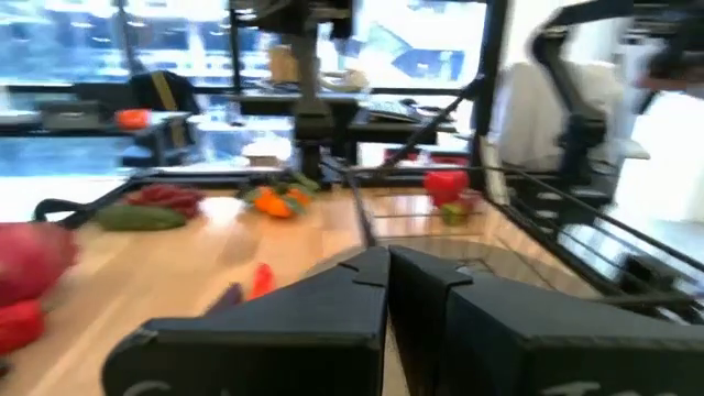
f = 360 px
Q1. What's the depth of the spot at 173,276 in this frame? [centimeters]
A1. 43.2

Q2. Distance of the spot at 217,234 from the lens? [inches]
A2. 21.1

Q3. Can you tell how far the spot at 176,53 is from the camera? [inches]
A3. 86.3

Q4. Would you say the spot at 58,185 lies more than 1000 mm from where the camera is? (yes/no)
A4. no

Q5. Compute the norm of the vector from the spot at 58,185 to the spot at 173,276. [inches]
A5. 19.2

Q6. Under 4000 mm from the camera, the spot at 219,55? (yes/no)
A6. yes

